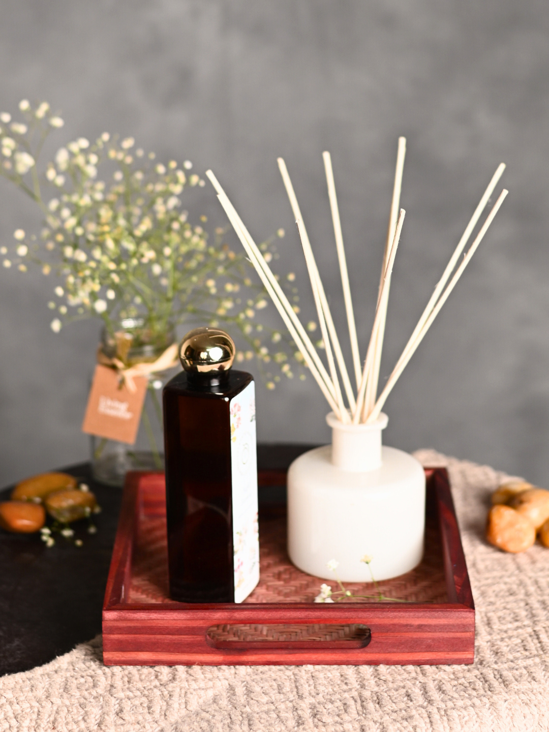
Looking at the red-brown wooden tray located at (284, 597) and the glass jar vase located at (150, 423), the camera sits closer to the red-brown wooden tray.
Width-wise, the dark brown glass bottle comes in at 0.050 metres.
A ruler laid along the red-brown wooden tray located at (284, 597) would read about 0.206 metres.
To grasp the glass jar vase located at (150, 423), the gripper must open about 0.058 metres.
The straight-line distance between the red-brown wooden tray located at (284, 597) and the reed diffuser stick located at (389, 242) is 0.222 metres.
From the viewpoint of this photo, the dark brown glass bottle is 0.695 metres away.
